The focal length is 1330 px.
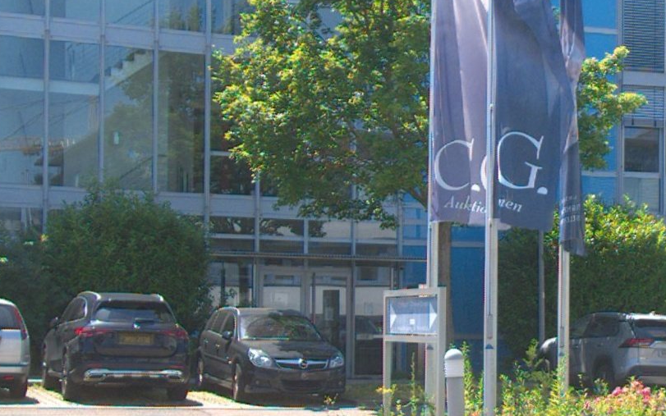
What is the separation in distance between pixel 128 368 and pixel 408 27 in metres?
6.95

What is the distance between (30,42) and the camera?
30.9m

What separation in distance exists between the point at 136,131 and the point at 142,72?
56.0 inches

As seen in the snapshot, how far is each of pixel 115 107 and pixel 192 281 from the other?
7.00 meters

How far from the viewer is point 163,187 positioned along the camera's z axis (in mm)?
32851

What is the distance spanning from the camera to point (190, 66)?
109 feet

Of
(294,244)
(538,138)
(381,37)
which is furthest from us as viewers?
(294,244)

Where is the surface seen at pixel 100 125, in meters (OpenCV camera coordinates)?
(-5.19, -1.77, 31.07)

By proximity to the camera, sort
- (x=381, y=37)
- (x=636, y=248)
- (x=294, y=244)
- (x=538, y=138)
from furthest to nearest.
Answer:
1. (x=294, y=244)
2. (x=636, y=248)
3. (x=381, y=37)
4. (x=538, y=138)

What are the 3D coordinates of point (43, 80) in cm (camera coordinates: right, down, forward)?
(-635, -268, 3078)

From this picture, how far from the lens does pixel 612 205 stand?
34.5 metres

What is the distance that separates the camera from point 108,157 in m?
33.0

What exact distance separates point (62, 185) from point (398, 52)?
15223mm

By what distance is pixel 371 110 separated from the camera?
24680 mm

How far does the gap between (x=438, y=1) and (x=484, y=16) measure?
487 mm

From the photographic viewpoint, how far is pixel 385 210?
89.7 ft

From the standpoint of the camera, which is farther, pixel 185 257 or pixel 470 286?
pixel 470 286

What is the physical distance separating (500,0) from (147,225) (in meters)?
16.6

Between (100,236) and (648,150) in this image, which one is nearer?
(100,236)

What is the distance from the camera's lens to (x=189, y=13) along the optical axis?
121ft

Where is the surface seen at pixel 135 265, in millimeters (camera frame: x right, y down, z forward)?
(-3848, 1089, 26776)

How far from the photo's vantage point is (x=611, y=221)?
31059 mm

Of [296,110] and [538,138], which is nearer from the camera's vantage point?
[538,138]
